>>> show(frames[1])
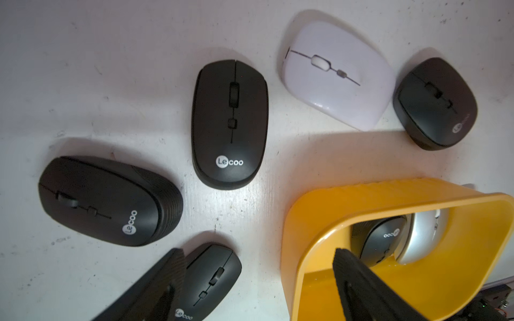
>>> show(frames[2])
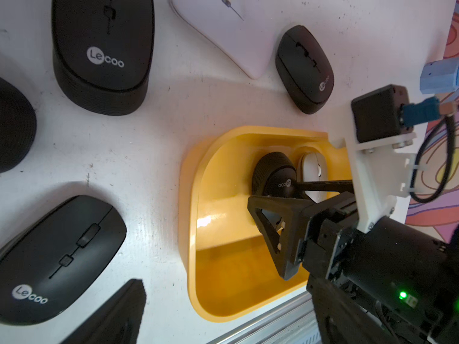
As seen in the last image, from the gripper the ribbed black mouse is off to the left.
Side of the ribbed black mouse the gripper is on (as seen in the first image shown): right
